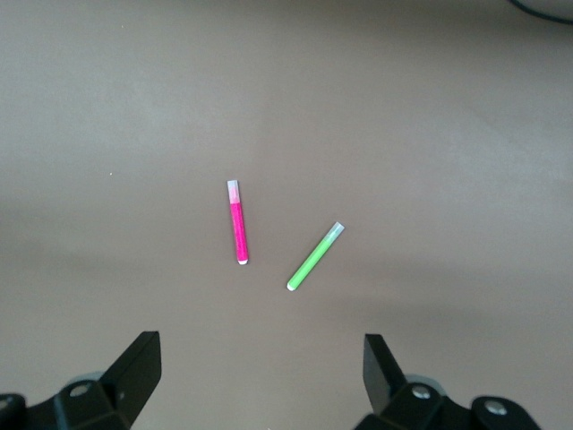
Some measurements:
If the light green pen seen at (337, 228) and the magenta-pink pen seen at (231, 184) swapped places, would the light green pen seen at (337, 228) end up farther right in the picture? no
To move the view from the light green pen seen at (337, 228) over to the magenta-pink pen seen at (231, 184), should the frame pan right or left? left
